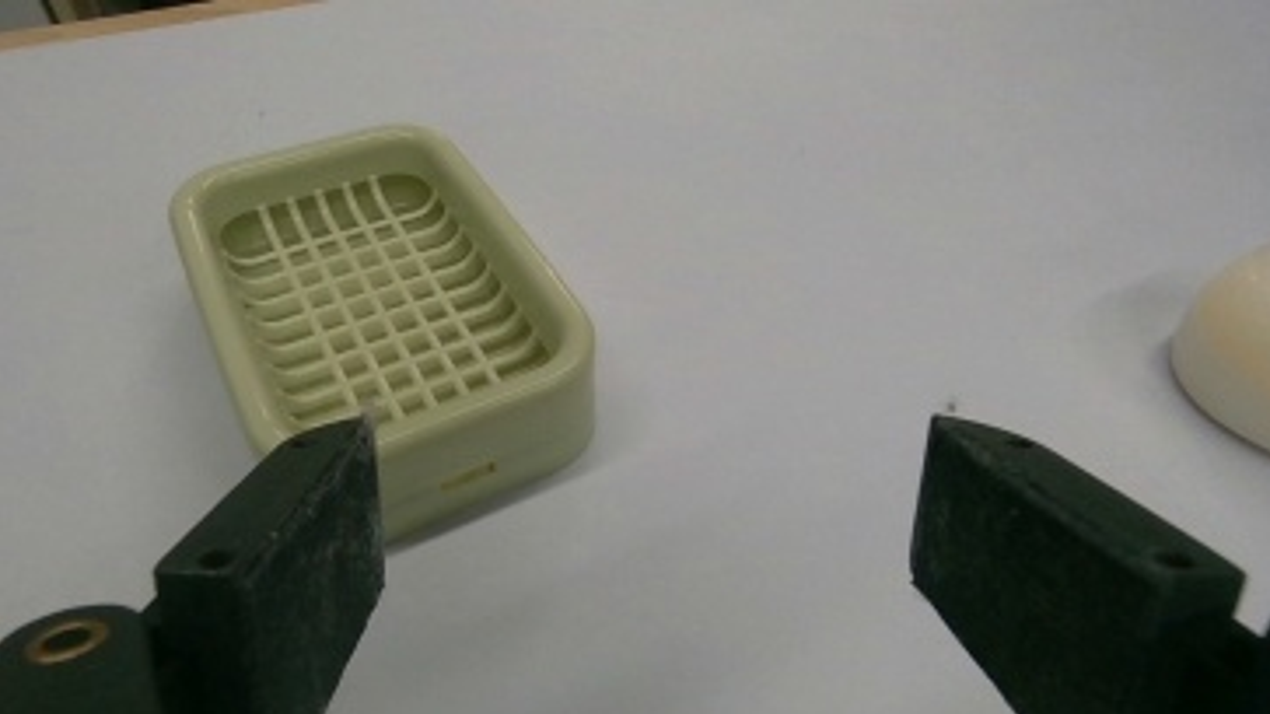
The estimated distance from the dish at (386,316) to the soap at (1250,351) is 9 in.
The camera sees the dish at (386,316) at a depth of 8 in.
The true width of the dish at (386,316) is 3 in.
